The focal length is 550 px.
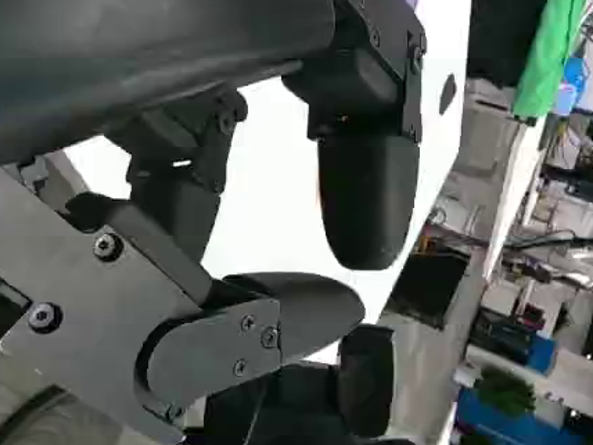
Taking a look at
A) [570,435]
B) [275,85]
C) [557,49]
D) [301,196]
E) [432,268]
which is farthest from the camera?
[570,435]

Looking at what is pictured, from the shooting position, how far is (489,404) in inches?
213.87

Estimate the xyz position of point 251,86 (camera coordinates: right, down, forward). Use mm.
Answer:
(-26, -80, 321)

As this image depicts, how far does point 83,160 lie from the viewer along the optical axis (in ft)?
0.77

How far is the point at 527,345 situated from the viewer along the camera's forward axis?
212.18 inches

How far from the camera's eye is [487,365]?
18.214ft

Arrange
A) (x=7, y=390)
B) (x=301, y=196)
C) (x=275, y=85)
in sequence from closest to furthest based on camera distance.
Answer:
(x=275, y=85) → (x=301, y=196) → (x=7, y=390)

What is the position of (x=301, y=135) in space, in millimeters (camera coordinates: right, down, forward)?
(4, -63, 393)

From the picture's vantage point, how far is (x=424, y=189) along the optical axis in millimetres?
762

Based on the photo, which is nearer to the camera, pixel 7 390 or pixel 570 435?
pixel 7 390

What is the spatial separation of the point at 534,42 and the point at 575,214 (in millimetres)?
2644

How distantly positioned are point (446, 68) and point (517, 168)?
0.68 meters

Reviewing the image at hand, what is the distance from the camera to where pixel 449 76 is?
0.69 m

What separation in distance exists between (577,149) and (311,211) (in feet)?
8.25

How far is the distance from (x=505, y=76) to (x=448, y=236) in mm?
1806

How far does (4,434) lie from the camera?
1269 mm

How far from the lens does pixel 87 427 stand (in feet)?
4.83

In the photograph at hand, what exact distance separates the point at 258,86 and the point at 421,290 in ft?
8.53

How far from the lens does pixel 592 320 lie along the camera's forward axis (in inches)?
208.47

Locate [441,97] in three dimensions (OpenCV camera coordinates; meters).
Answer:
(0.187, -0.162, 0.687)

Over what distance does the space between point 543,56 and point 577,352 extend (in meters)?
5.24

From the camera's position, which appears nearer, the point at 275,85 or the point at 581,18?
the point at 275,85

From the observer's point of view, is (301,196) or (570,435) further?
(570,435)
